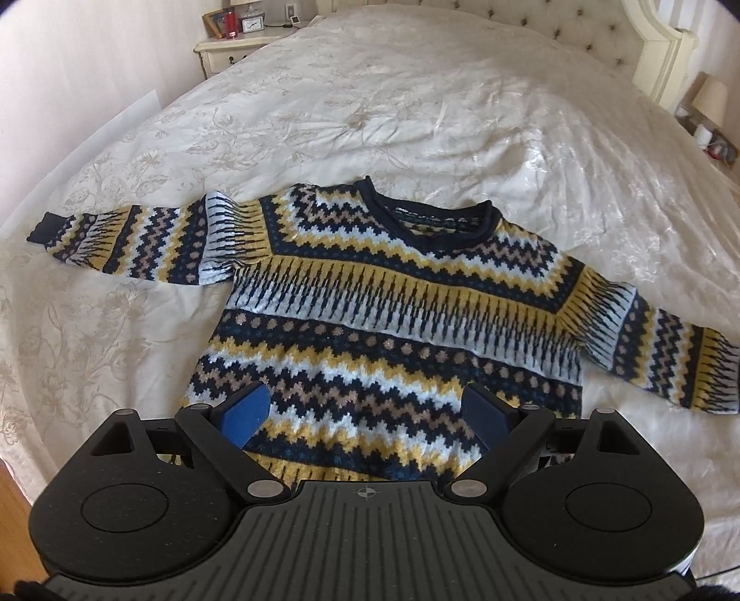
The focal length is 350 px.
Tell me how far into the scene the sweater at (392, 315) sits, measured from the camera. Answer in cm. 34.1 centimeters.
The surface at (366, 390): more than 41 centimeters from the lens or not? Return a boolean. False
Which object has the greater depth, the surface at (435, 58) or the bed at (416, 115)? The surface at (435, 58).
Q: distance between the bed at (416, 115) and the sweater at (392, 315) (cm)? 44.5 centimeters.
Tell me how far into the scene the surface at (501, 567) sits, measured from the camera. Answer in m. 0.039 meters.
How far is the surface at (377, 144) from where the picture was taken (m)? 0.507 meters.
